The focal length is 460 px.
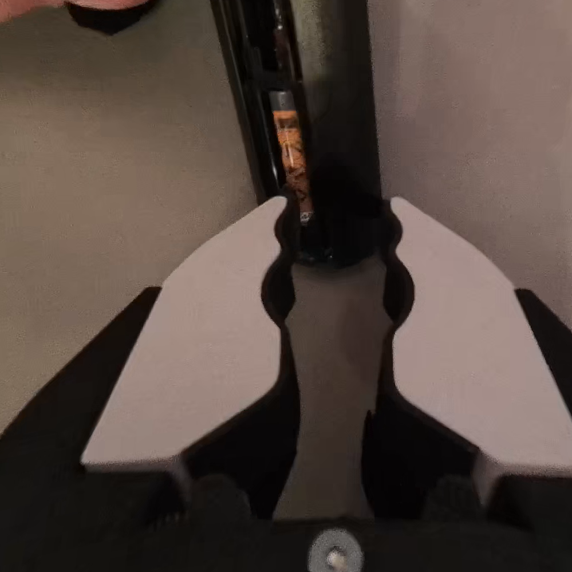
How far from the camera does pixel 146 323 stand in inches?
3.50

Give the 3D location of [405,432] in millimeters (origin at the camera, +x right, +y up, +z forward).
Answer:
(19, -22, 71)

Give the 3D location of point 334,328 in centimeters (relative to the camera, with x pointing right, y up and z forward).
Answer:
(1.8, -1.4, 15.7)

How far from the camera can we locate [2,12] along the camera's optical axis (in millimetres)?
176

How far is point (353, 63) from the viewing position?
10.8 centimetres

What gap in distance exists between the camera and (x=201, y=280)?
98 mm

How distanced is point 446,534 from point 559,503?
1.7 cm

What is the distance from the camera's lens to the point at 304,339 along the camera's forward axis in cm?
16.1

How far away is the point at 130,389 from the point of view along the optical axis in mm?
77

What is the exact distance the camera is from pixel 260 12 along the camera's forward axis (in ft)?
0.355

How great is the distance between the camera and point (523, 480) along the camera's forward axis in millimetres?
61

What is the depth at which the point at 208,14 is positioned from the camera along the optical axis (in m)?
0.179

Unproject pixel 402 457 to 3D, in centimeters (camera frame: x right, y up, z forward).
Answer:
(1.9, -2.7, 7.5)
